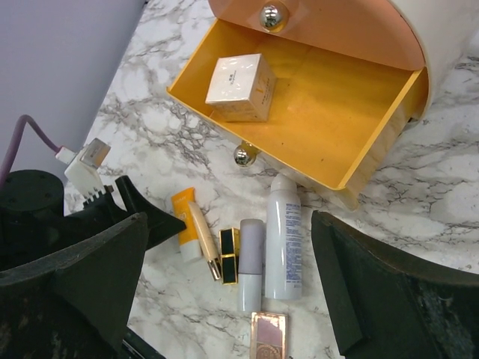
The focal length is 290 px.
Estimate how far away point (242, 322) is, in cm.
38.7
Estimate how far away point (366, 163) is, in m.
0.220
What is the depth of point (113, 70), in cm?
73.8
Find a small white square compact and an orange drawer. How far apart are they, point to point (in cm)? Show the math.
Small white square compact: at (239, 86), depth ≈ 30.7 cm
Orange drawer: at (329, 127), depth ≈ 29.9 cm
Offset in the image plane ≈ 10.2 cm
Depth offset = 30.7 − 29.9 = 0.8 cm
Distance = √(offset in the image plane² + depth offset²) = √(10.2² + 0.8²) = 10.2 cm
